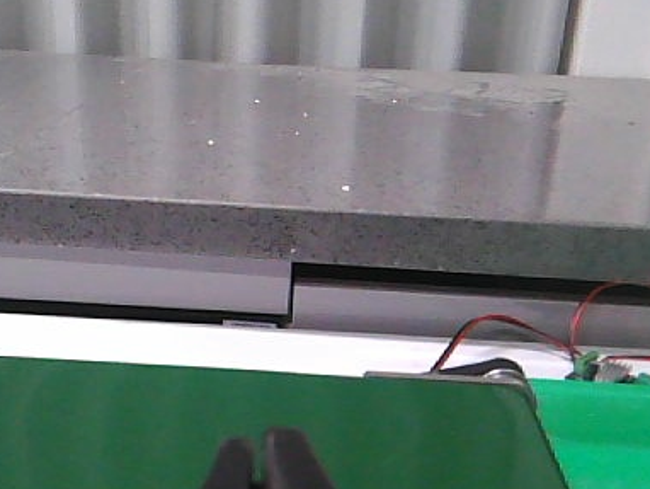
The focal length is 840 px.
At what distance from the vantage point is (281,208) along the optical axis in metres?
0.546

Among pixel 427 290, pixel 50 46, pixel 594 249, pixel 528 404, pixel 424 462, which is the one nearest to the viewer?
pixel 424 462

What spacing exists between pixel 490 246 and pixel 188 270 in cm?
20.5

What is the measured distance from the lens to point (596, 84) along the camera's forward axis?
3.427 feet

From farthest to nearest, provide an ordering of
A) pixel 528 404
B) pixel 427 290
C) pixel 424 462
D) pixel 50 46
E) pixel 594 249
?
pixel 50 46, pixel 427 290, pixel 594 249, pixel 528 404, pixel 424 462

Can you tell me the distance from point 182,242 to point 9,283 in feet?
0.445

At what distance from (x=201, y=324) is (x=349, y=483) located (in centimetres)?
28.5

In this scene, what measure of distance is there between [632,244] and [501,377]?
195 mm

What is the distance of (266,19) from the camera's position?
1037mm

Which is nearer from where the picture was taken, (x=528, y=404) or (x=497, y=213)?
(x=528, y=404)

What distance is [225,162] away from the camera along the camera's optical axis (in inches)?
25.19

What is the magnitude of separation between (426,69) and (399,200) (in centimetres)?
54.1

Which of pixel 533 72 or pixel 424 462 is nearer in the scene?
pixel 424 462

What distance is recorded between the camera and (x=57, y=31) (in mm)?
1035

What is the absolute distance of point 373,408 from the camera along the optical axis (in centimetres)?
37.4

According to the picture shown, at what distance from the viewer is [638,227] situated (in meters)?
0.550

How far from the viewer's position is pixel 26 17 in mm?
1044

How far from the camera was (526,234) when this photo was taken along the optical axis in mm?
550

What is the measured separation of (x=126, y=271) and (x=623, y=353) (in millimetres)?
346

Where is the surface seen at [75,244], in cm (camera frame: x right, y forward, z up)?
(-16.9, 55.6, 0.0)

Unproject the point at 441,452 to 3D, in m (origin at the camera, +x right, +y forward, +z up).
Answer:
(0.047, 0.346, -0.085)

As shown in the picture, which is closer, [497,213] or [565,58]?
[497,213]

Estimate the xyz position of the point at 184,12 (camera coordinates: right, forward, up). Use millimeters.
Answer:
(-176, 1046, 289)
